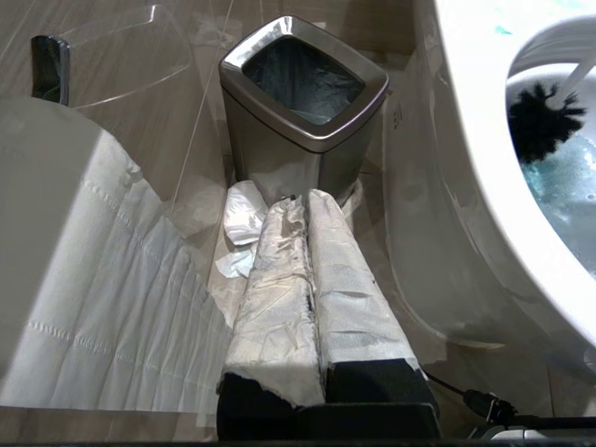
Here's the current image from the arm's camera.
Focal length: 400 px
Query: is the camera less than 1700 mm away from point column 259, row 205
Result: Yep.
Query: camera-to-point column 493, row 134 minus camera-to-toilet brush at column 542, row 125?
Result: -99 mm.
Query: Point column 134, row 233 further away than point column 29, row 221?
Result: Yep.
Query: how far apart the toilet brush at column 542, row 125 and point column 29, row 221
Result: 544 mm.
